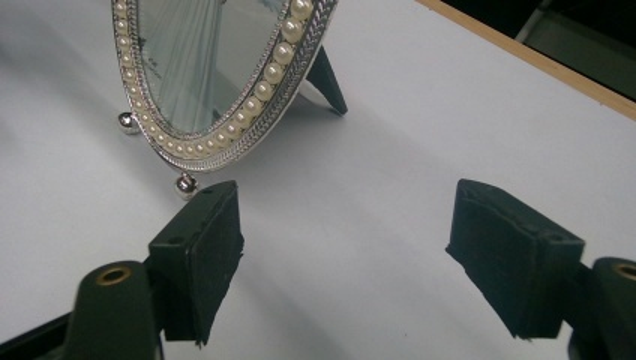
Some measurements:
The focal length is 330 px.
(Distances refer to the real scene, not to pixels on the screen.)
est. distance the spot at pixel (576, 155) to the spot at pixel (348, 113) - 19 centimeters.
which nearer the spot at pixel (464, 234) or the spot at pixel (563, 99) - The spot at pixel (464, 234).
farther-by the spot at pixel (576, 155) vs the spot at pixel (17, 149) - 10 centimeters.
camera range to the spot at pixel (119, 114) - 19 centimeters.
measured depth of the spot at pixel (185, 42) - 14 centimeters.
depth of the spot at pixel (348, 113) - 23 centimeters.
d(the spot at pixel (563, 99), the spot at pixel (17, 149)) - 42 centimeters.
